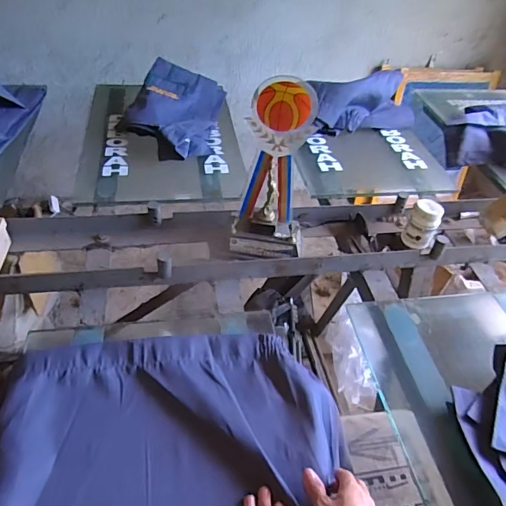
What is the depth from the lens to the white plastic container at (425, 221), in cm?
91.8
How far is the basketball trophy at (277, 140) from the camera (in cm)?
77.4
